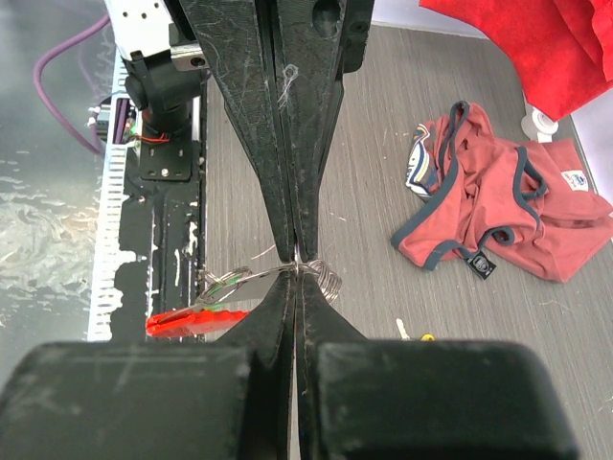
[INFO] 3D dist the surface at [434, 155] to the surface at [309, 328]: 58.7 centimetres.
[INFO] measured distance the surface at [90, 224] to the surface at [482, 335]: 57.0 centimetres.
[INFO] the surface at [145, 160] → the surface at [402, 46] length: 51.8 centimetres.
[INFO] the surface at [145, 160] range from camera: 52.5 centimetres.
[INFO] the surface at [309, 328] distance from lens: 8.7 centimetres.
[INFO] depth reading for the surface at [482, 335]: 55.1 centimetres.
